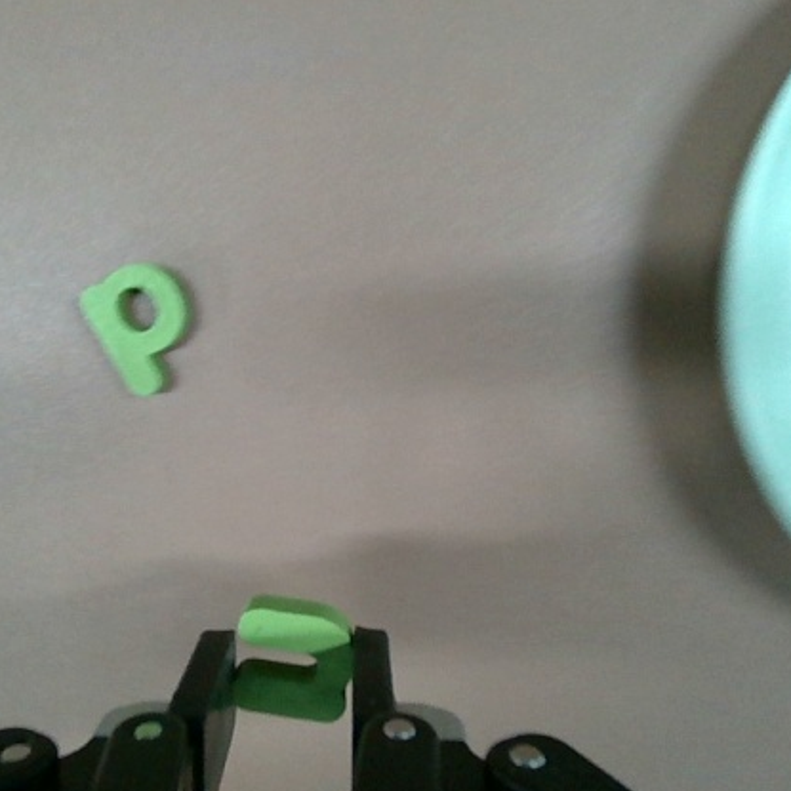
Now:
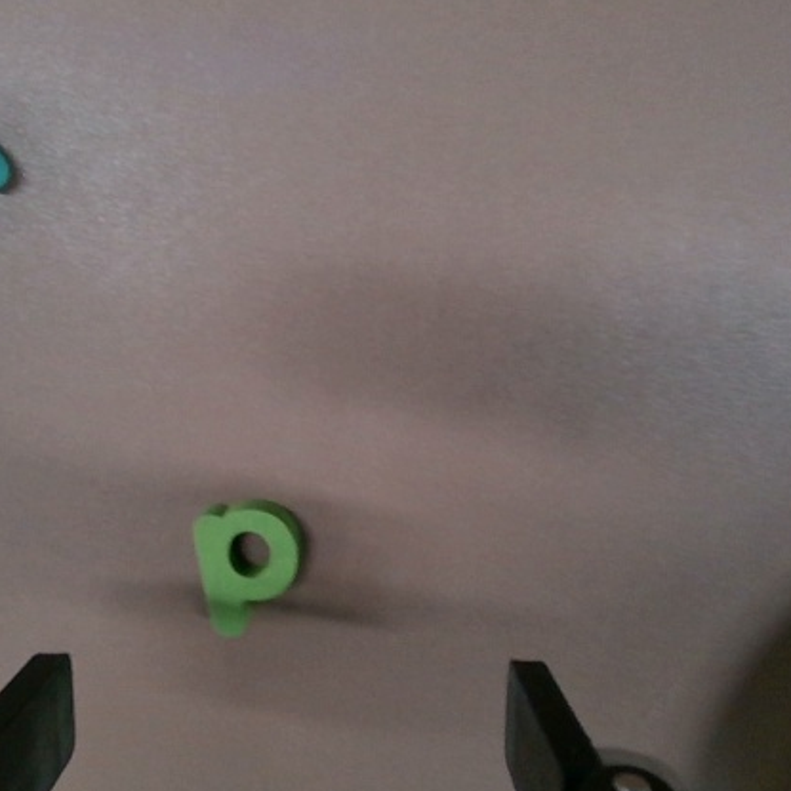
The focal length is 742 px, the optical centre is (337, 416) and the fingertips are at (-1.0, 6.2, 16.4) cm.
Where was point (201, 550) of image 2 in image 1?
[95, 319]
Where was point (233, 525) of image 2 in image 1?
[115, 285]
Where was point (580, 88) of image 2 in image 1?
out of view
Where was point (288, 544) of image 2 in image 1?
[170, 289]
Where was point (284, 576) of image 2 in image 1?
[176, 320]
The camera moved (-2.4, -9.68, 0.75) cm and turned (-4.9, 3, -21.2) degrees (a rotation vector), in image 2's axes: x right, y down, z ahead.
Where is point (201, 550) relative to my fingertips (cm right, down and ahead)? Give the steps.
Same point in image 1: (95, 319)
Lens distortion: small
Corrected for the turn = (95, 319) rotated by (4.9, -3, 21.2) degrees = (112, 161)
Parallax in y = 161 - 550 = -389 px
Pixels from centre = 161 - 416 = -255 px
Depth = (focal length * move down - pixels from centre * move ahead) / parallax = (742 * (-9.68) - (-255) * 0.75) / (-389) = (-7182.56 - (-191.25)) / (-389) = -6991.31 / (-389) = 18.0 cm
Right of the camera = (x - centre x) * depth / focal length = (201 - 337) * 18.0 / 742 = -3.3 cm
Down from the camera = (y - centre y) * depth / focal length = (550 - 416) * 18.0 / 742 = 3.3 cm
Offset = (right, down, depth) - fingertips = (-3.3, 3.3, 18.0) - (-1.0, 6.2, 16.4) = (-2.3, -2.9, 1.6) cm
Would closing now pinch that exact spot? no
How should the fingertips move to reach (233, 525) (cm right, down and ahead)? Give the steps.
Same point in image 1: (115, 285)
Lens distortion: small
Corrected for the turn = (115, 285) rotated by (4.9, -3, 21.2) degrees = (144, 135)
Parallax in y = 135 - 525 = -390 px
Pixels from centre = 135 - 416 = -281 px
Depth = (focal length * move down - pixels from centre * move ahead) / parallax = (742 * (-9.68) - (-281) * 0.75) / (-390) = (-7182.56 - (-210.75)) / (-390) = -6971.81 / (-390) = 17.9 cm
Right of the camera = (x - centre x) * depth / focal length = (233 - 337) * 17.9 / 742 = -2.5 cm
Down from the camera = (y - centre y) * depth / focal length = (525 - 416) * 17.9 / 742 = 2.6 cm
Offset = (right, down, depth) - fingertips = (-2.5, 2.6, 17.9) - (-1.0, 6.2, 16.4) = (-1.5, -3.6, 1.5) cm
Would closing now pinch that exact spot? no
